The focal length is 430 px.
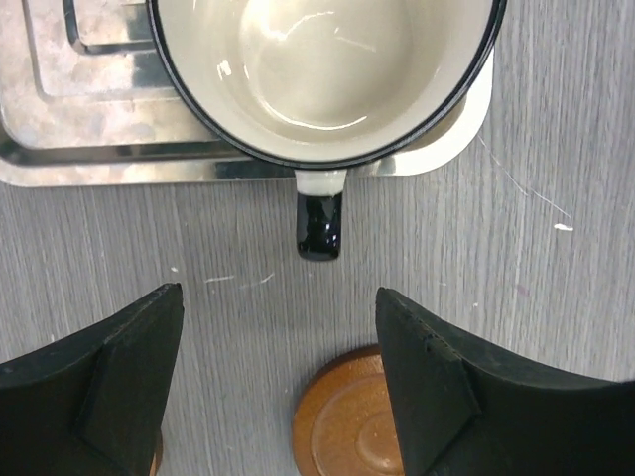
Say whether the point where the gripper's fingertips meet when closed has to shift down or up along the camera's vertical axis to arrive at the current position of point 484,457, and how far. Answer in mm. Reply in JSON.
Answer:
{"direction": "down", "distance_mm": 17}

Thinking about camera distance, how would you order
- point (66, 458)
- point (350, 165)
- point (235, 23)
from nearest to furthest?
point (66, 458) < point (350, 165) < point (235, 23)

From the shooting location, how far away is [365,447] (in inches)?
9.35

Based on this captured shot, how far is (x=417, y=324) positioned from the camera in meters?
0.10

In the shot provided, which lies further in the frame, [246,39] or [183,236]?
[183,236]

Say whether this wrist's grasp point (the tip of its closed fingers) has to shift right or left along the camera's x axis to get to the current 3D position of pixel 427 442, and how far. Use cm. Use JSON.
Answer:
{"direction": "right", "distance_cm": 3.8}

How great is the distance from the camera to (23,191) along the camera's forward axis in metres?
0.22

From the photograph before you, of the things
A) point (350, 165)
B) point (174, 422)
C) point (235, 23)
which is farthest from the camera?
point (174, 422)

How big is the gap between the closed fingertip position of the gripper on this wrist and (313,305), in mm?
81

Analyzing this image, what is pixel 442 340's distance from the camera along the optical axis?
9.5cm

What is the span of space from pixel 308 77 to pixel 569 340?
0.18 metres

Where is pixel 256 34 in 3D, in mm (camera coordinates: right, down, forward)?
(-28, -94, 195)

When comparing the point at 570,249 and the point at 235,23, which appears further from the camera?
the point at 570,249

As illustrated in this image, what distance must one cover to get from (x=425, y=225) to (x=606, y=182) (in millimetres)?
82

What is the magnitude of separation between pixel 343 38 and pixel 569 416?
17.9cm

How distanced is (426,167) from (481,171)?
29mm

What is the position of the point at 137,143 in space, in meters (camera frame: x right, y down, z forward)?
(-0.091, -0.048, 0.210)

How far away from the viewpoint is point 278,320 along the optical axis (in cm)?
23.0

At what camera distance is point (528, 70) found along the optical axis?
19.5 centimetres

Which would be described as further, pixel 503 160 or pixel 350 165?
pixel 503 160

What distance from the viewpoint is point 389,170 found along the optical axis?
198mm

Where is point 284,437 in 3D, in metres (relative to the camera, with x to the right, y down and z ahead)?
(-0.020, 0.116, 0.247)

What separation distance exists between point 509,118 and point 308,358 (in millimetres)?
155

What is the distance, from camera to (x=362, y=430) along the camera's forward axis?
23.5 centimetres

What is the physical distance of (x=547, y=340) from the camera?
224 mm

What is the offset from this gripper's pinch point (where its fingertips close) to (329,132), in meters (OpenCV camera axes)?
(0.019, -0.067, 0.049)
